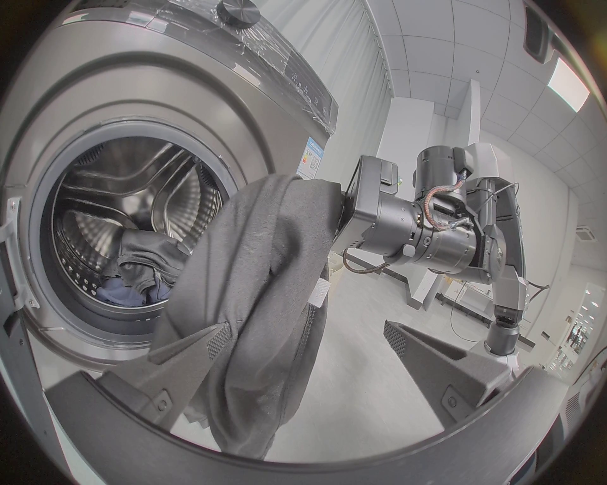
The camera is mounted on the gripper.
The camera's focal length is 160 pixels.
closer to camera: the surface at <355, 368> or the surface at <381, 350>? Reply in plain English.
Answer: It looks like the surface at <355, 368> is nearer.
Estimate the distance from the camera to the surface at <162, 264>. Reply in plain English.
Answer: Looks like 243 mm.
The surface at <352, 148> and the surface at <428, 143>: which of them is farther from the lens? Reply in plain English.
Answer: That's the surface at <428, 143>.
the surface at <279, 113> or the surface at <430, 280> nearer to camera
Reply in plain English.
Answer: It looks like the surface at <279, 113> is nearer.
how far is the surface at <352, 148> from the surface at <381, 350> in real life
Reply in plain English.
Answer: Somewhere around 1809 mm.
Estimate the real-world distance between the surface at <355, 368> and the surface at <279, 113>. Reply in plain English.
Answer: Roughly 904 mm in a straight line.
